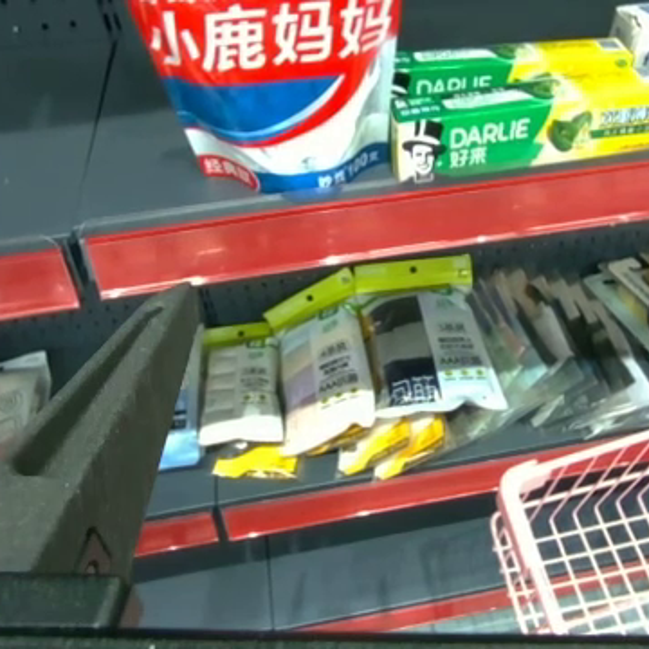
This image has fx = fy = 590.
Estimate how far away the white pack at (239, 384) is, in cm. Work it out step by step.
True size ≈ 8.4 cm
Edges: (205, 386), (277, 382)
Size in the image = sqrt((277 - 205)^2 + (386 - 382)^2) = 72 px
Distance = focal length * true size / size in the image = 590 * 8.4 / 72 = 68.8 cm
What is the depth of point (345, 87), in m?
0.324
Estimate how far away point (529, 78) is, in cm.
38.6
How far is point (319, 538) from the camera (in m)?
0.976
